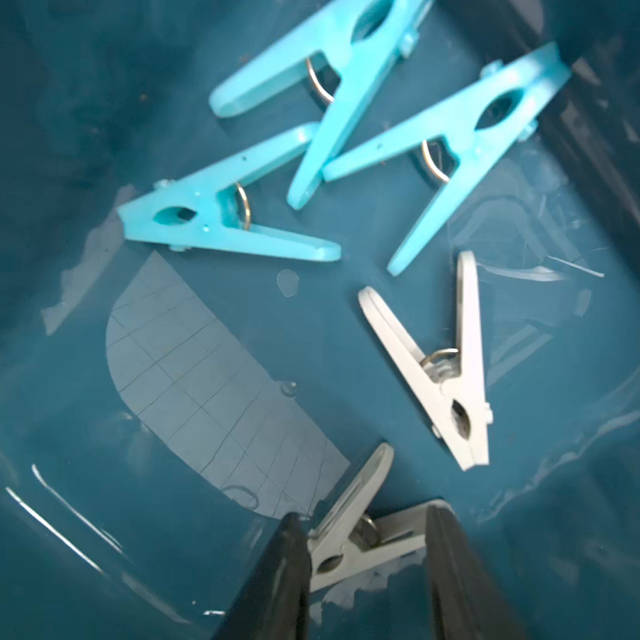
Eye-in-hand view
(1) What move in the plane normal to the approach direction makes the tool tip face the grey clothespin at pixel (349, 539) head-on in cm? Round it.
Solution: left by 0 cm, down by 3 cm
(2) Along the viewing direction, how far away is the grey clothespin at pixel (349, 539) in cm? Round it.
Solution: ~12 cm
